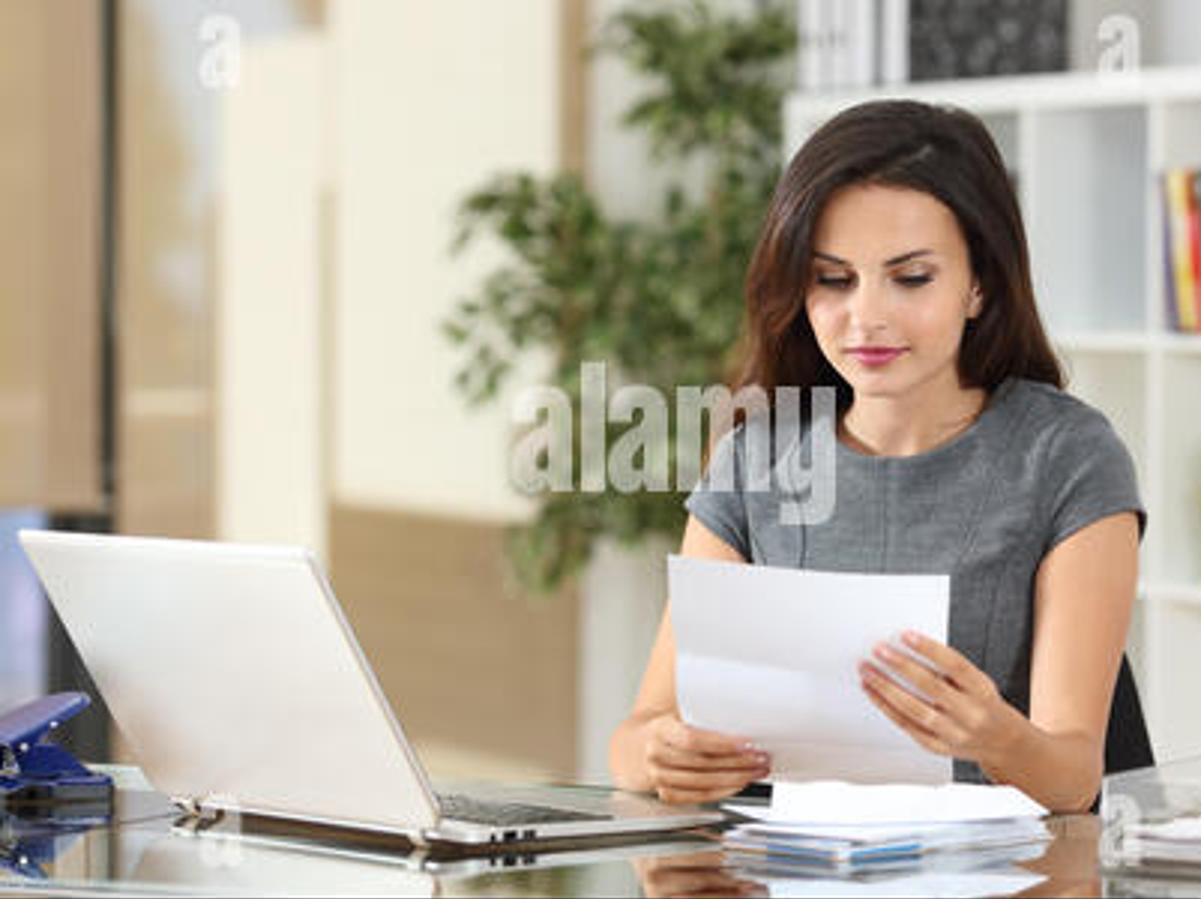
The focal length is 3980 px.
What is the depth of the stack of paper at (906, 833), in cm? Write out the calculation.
Opposite edges: (726, 831), (1050, 831)
True size ≈ 28.6 cm
Apparent size = 1050 − 726 = 324 px
Distance = focal length × true size / apparent size = 3980 × 28.6 / 324 = 351.3 cm
